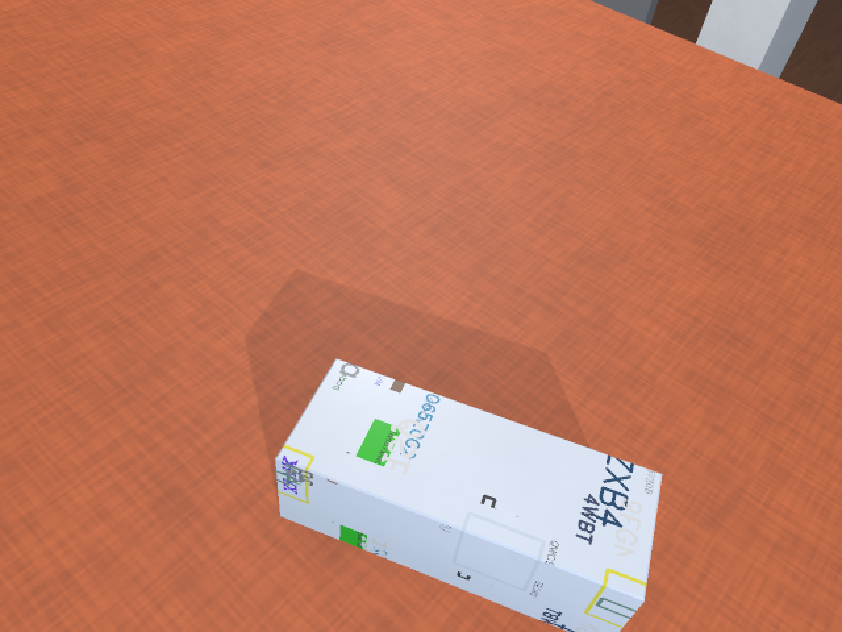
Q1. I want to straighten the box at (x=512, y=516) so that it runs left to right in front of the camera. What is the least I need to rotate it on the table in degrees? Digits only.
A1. 20

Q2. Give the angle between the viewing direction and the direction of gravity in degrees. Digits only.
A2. 44

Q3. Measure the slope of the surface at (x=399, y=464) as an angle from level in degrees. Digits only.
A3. 0

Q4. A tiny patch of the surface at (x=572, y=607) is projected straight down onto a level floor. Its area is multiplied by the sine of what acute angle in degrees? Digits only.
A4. 0

